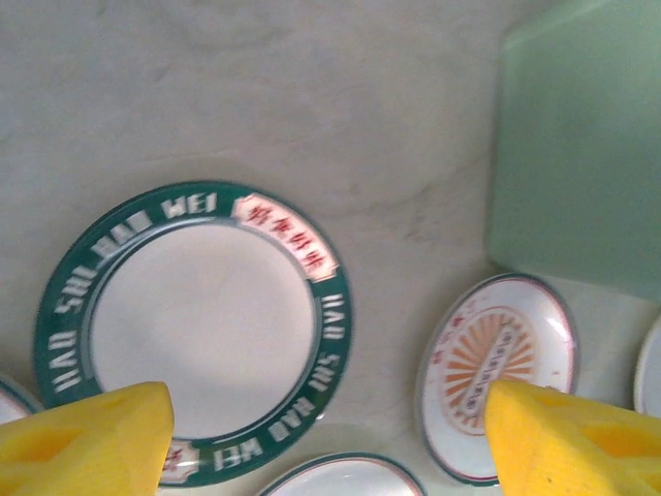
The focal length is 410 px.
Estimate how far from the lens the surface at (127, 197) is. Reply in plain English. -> Around 23 cm.
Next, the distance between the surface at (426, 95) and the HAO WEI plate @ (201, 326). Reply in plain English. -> 23 cm
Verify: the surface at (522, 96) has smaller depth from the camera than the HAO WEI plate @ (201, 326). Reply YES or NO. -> NO
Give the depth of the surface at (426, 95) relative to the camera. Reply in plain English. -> Somewhere near 30 cm.
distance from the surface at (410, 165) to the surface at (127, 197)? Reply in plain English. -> The distance is about 19 cm.
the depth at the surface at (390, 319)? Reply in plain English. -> 31 cm from the camera.
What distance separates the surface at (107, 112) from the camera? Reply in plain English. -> Looks like 22 cm.
